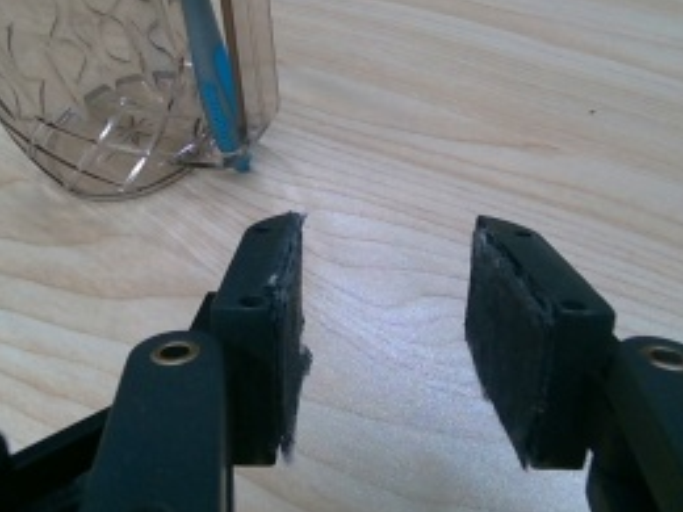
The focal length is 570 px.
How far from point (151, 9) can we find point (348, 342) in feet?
0.335

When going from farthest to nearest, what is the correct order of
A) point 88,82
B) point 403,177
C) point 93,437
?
point 403,177 → point 88,82 → point 93,437

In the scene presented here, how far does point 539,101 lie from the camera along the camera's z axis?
205 millimetres

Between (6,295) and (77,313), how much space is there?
0.027 meters

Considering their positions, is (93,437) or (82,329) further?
(82,329)

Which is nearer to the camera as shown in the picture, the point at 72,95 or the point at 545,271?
the point at 545,271

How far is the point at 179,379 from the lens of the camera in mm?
67

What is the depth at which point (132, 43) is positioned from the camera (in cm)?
15.1

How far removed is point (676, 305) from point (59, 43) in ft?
0.585

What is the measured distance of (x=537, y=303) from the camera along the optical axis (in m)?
0.078

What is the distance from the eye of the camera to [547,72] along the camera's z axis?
21.4 centimetres

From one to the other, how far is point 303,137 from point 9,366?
11.8cm

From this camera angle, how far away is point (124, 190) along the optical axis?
19.4 centimetres

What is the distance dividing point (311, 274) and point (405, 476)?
0.063 m

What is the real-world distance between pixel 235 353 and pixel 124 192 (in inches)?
5.40

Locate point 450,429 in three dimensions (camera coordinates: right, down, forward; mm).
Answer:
(27, 43, 143)

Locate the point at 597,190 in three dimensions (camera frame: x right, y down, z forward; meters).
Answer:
(0.081, -0.021, 0.180)

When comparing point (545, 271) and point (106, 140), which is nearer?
point (545, 271)

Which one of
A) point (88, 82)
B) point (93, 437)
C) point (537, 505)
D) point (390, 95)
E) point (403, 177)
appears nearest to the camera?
point (93, 437)

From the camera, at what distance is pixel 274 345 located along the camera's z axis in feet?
0.252

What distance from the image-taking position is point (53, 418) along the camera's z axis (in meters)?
0.154

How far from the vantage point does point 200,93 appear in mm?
165

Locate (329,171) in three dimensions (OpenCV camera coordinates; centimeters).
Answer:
(-0.4, -2.9, 19.5)
